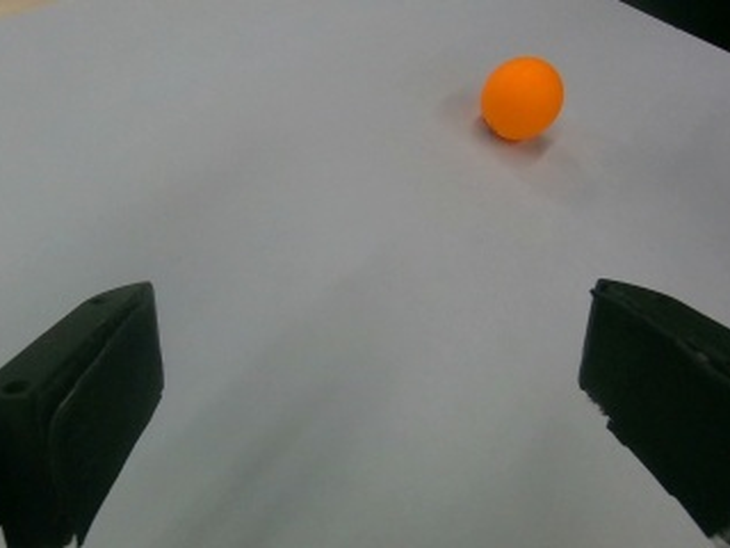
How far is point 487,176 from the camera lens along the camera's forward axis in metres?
0.253

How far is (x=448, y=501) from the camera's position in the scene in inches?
6.34

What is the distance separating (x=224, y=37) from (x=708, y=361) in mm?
288

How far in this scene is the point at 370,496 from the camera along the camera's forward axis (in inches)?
6.18

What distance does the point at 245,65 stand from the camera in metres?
0.268

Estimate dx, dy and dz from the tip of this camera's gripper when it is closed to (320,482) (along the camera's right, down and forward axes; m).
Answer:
(-0.014, 0.059, 0.042)

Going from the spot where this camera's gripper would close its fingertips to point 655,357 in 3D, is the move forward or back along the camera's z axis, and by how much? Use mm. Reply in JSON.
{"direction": "back", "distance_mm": 41}

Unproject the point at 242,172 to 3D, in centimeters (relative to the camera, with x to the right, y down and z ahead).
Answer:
(-5.6, -4.7, 22.4)

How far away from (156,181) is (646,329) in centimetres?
19.7

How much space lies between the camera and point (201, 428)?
15.8cm

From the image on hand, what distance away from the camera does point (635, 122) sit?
0.303m

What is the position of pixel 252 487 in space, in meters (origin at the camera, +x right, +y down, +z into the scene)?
(-0.035, 0.066, 0.151)

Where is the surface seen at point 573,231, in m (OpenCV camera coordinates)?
(0.097, -0.020, 0.241)

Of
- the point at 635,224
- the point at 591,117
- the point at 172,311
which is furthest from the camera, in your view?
the point at 591,117

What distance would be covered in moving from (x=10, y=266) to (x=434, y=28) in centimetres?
28.1

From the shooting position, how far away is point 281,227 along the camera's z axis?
211 millimetres

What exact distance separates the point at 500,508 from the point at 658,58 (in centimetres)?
32.8

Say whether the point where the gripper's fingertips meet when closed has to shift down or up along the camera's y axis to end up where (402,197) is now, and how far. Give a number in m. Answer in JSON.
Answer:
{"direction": "up", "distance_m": 0.043}

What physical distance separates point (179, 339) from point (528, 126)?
19.2cm

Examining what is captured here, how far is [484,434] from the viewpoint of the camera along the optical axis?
0.578ft

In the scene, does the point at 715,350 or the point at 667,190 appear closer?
the point at 715,350

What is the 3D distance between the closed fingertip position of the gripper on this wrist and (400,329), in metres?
0.082

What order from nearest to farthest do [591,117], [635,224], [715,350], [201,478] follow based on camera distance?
1. [715,350]
2. [201,478]
3. [635,224]
4. [591,117]

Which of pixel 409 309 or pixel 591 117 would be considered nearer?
pixel 409 309

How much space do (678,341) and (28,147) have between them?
0.806 ft

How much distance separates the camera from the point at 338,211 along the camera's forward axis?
0.727 ft

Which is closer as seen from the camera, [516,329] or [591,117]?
[516,329]
